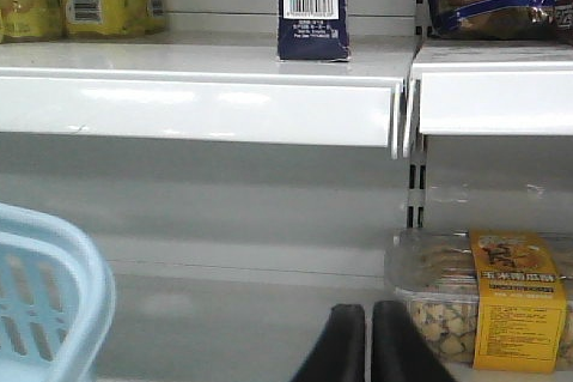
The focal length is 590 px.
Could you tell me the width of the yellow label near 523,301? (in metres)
About 0.072 m, judging by the image.
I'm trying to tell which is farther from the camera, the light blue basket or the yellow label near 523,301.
I think the yellow label.
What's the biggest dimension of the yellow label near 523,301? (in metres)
Estimated 0.145 m.
